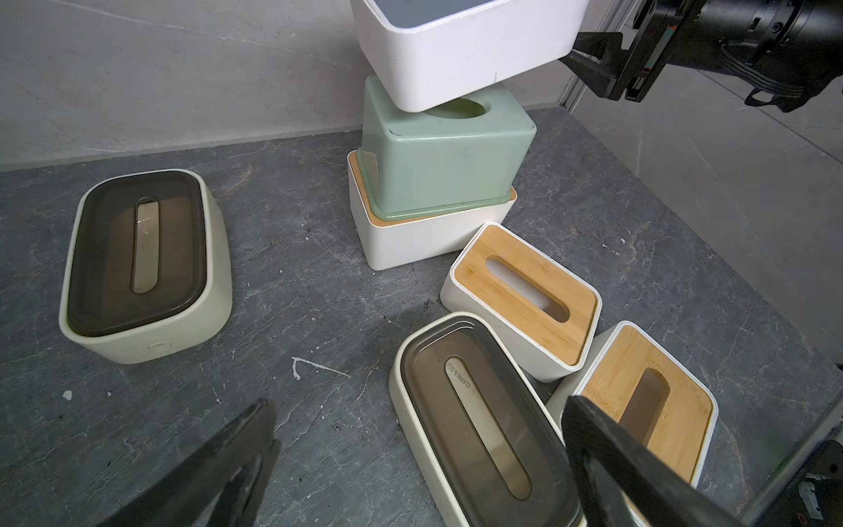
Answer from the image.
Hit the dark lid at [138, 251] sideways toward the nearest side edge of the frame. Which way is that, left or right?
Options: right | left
left
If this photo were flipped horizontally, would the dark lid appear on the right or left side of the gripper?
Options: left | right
right
